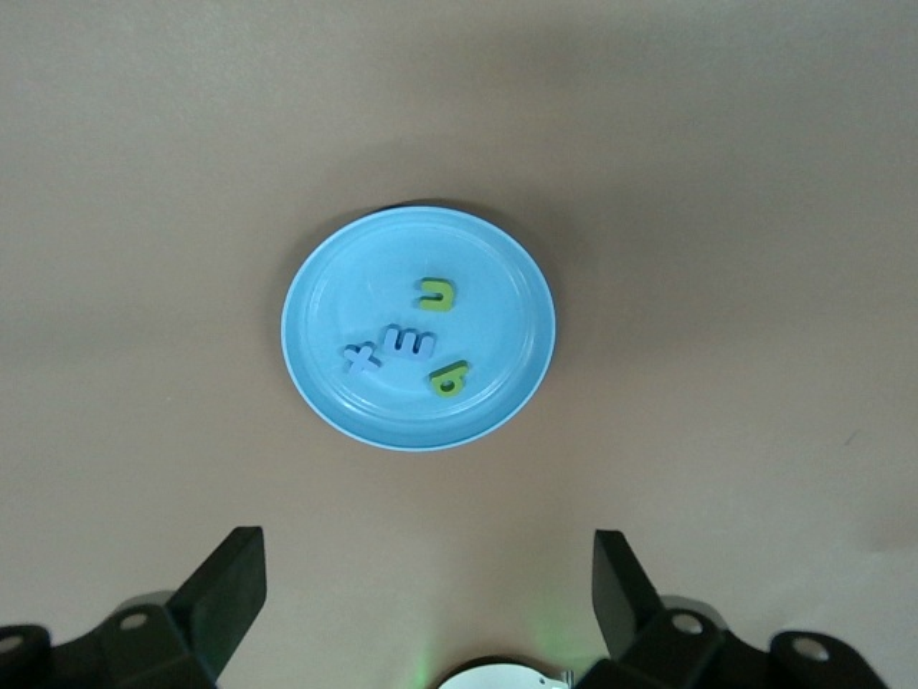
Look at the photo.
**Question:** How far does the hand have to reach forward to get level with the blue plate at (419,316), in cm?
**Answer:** 26.7 cm.

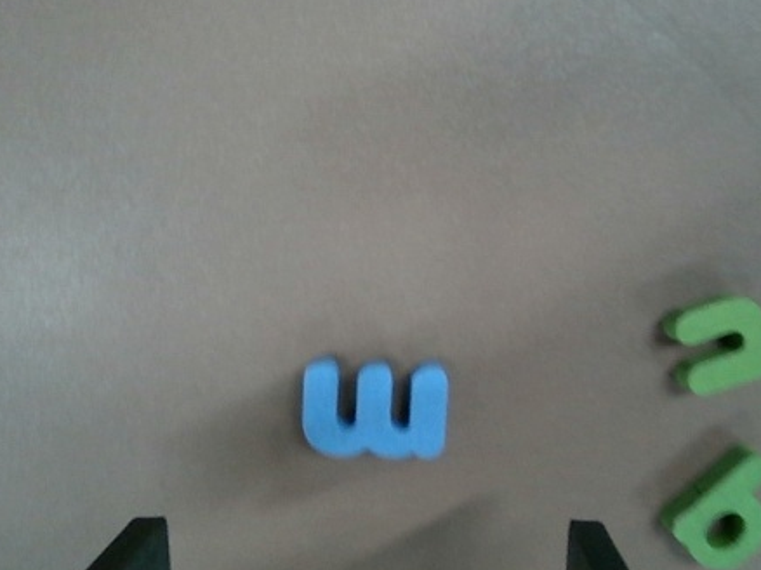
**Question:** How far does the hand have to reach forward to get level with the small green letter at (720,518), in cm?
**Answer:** 2.6 cm.

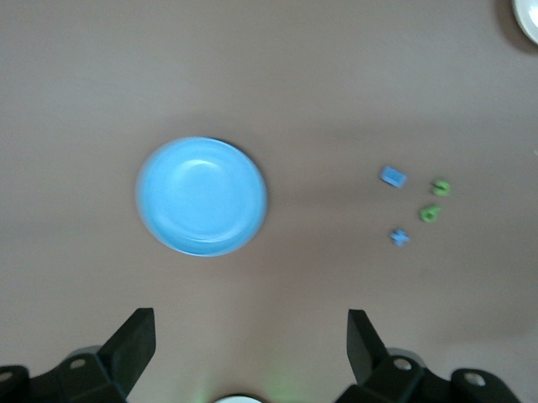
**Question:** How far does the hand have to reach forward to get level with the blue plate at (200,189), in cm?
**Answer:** 38.5 cm.

